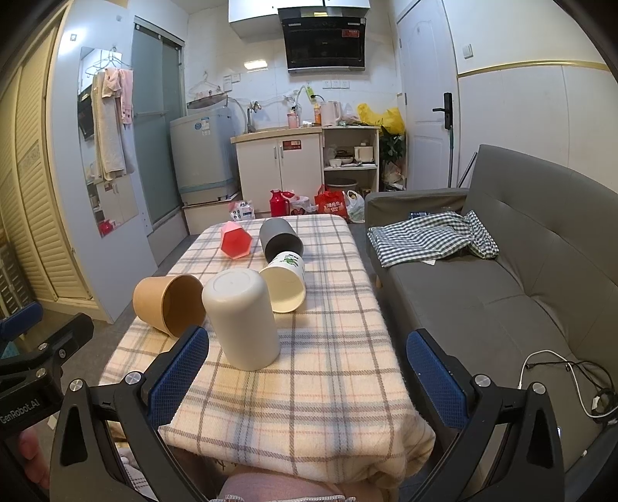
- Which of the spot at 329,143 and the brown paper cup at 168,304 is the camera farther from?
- The spot at 329,143 is deeper.
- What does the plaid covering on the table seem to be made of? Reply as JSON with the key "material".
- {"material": "fabric"}
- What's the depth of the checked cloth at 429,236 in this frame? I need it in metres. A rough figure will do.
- 0.87 m, roughly.
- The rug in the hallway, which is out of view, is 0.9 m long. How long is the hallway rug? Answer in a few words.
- 0.9 m
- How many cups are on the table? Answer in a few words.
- Five cups
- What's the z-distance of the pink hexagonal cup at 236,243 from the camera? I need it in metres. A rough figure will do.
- Estimated at 0.47 m.
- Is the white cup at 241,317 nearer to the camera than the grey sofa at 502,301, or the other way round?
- The white cup is closer to the camera.
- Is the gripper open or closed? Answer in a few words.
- It is open
